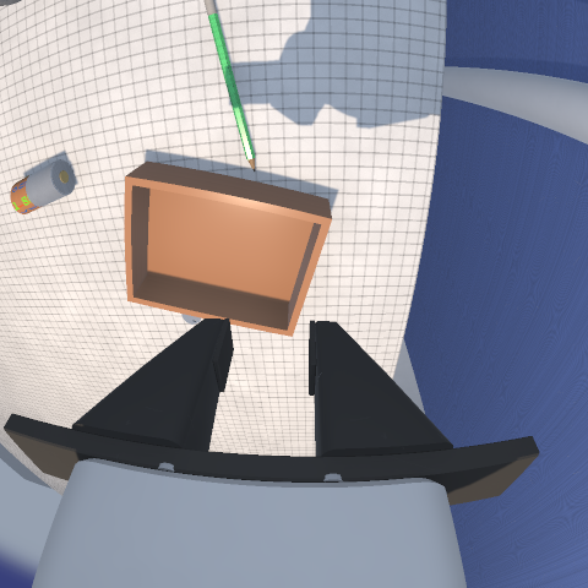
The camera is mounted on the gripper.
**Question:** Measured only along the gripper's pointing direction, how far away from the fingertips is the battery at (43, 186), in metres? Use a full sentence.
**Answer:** Counting only the direction the gripper points, the battery at (43, 186) is ahead of the jaw tips by 0.144 m.

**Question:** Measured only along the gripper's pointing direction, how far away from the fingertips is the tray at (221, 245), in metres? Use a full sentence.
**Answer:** Counting only the direction the gripper points, the tray at (221, 245) is ahead of the jaw tips by 0.178 m.

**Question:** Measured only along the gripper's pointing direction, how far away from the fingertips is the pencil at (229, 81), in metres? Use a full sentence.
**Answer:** Counting only the direction the gripper points, the pencil at (229, 81) is ahead of the jaw tips by 0.167 m.

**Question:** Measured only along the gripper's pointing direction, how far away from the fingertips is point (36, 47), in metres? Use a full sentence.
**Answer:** Counting only the direction the gripper points, point (36, 47) is ahead of the jaw tips by 0.170 m.

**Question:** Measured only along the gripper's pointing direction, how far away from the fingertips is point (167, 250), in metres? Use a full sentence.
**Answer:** Counting only the direction the gripper points, point (167, 250) is ahead of the jaw tips by 0.178 m.

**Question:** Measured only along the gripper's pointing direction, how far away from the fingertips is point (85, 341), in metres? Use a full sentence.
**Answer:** Counting only the direction the gripper points, point (85, 341) is ahead of the jaw tips by 0.188 m.

